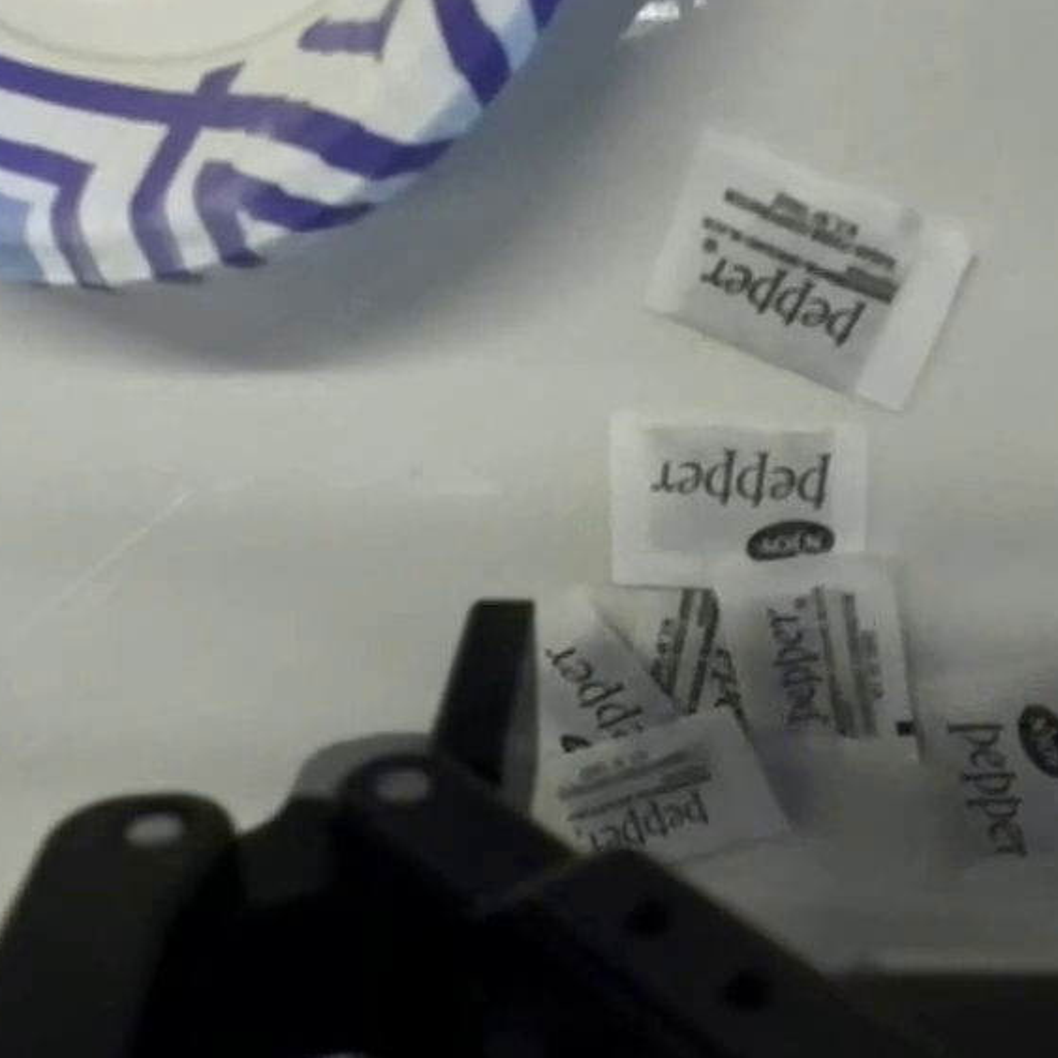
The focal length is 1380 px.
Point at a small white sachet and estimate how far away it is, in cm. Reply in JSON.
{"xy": [812, 273], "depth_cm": 18.3}
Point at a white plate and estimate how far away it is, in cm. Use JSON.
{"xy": [85, 57], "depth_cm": 18.3}
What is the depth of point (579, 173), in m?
0.184
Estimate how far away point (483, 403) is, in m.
0.201
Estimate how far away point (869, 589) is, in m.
0.200
